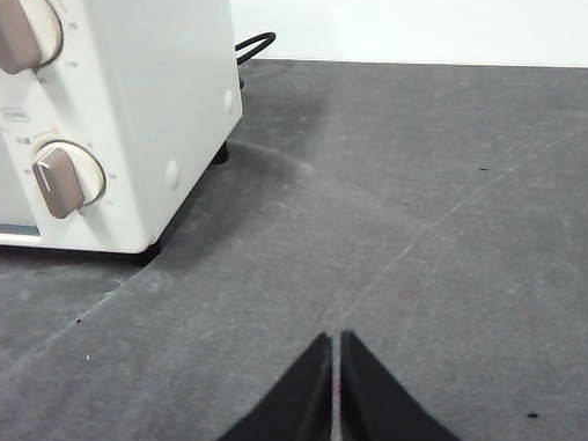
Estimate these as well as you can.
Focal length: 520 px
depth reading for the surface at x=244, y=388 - 262mm.
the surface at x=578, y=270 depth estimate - 318mm.
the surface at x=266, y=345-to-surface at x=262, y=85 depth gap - 334mm.
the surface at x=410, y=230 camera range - 365mm.
